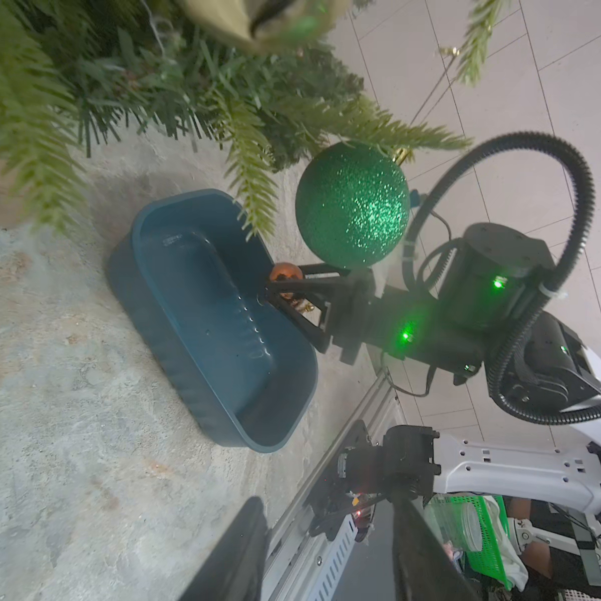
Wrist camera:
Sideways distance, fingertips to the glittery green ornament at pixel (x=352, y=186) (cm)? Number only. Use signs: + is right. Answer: +1.0
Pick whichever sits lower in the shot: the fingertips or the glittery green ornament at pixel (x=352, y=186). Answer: the fingertips
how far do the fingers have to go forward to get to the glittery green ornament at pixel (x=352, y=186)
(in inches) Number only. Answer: 4.2
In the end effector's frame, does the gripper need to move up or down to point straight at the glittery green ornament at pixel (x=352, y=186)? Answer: up
